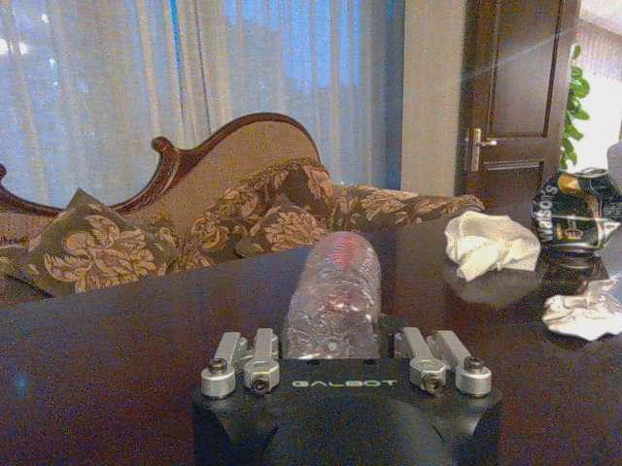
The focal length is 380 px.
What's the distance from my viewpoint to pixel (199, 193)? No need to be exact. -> Estimated at 5 ft.
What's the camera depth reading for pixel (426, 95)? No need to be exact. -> Roughly 8 ft.
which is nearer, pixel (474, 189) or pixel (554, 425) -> Pixel (554, 425) is nearer.
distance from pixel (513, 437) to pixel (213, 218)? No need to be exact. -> About 5 ft apart.
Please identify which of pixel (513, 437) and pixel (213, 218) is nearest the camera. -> Pixel (513, 437) is in front.
